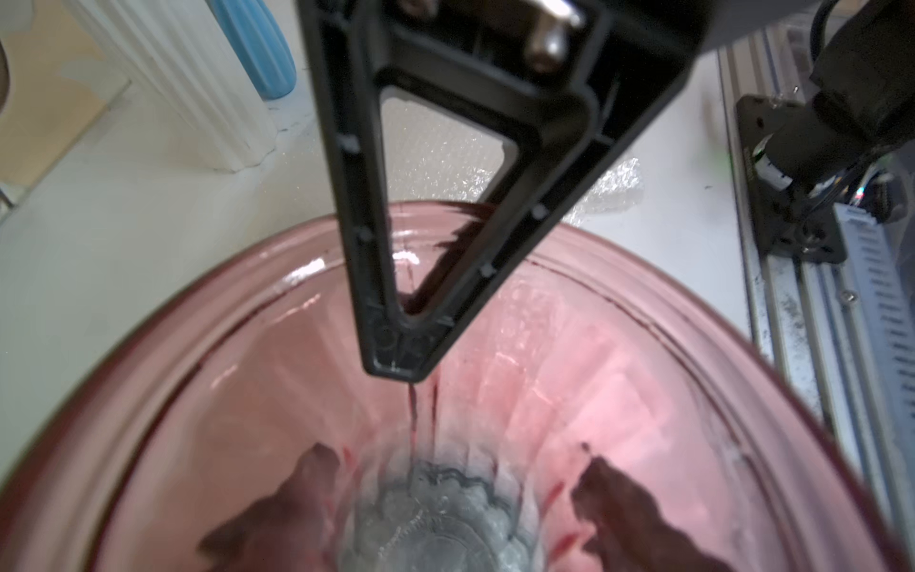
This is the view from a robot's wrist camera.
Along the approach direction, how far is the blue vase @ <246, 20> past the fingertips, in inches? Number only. 12.5
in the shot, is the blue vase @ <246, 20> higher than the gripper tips yes
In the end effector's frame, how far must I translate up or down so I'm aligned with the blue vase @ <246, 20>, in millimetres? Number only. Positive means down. -161
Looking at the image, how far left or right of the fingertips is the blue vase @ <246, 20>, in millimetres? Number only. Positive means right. -202
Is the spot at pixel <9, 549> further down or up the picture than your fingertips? down
